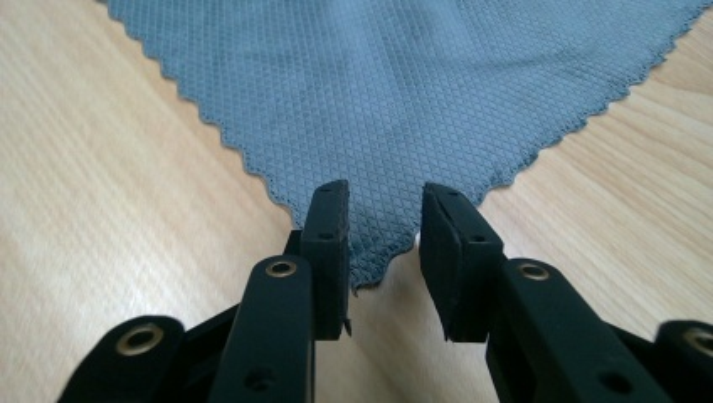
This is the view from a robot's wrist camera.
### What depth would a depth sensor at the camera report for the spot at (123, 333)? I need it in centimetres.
5.9 cm

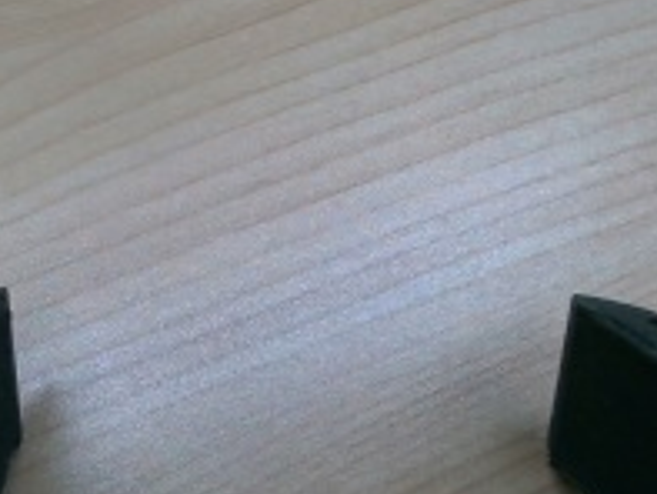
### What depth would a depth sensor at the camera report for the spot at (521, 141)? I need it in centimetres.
13.9 cm

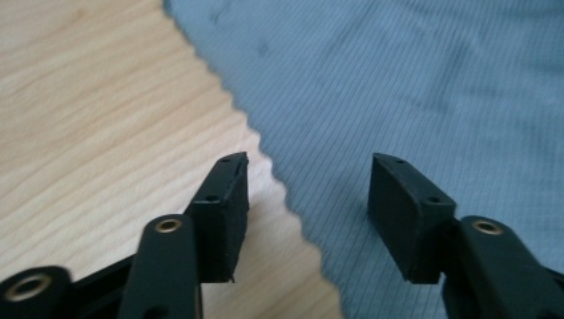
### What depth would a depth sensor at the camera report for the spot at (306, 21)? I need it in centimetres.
16.3 cm

